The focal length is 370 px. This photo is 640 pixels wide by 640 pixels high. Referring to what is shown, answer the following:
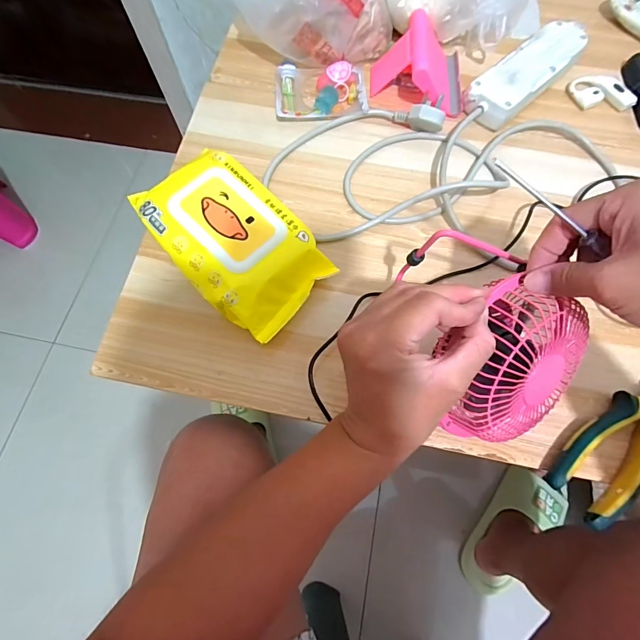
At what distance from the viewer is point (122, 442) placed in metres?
1.020

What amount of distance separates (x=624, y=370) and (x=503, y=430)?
0.170m

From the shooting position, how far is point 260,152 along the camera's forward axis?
1.326ft

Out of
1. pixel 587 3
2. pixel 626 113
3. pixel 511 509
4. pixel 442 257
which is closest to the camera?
pixel 442 257

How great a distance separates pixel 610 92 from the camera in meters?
0.424

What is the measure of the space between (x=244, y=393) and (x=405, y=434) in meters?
0.159

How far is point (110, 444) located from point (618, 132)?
1.212m

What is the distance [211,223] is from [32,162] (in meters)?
1.217

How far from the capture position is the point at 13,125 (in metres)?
1.298

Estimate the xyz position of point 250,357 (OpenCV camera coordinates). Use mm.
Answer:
(-64, 34, 337)

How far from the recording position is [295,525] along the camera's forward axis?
0.221 m

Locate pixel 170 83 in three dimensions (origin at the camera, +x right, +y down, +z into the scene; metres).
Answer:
(-0.345, -0.548, 0.848)

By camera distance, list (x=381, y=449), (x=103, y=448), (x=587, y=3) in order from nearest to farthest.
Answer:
(x=381, y=449) → (x=587, y=3) → (x=103, y=448)

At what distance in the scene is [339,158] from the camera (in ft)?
1.291

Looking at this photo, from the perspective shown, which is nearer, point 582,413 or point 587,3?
point 582,413

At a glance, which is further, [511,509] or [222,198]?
[511,509]

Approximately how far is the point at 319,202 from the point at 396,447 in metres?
0.261

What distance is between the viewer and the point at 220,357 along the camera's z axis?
1.104 feet

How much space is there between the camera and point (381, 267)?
35.9cm

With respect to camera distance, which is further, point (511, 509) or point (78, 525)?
point (78, 525)

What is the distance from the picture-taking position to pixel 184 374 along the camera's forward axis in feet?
1.075

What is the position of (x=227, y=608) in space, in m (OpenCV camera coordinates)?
(-0.055, 0.171, 0.218)

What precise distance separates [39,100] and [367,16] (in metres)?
1.471
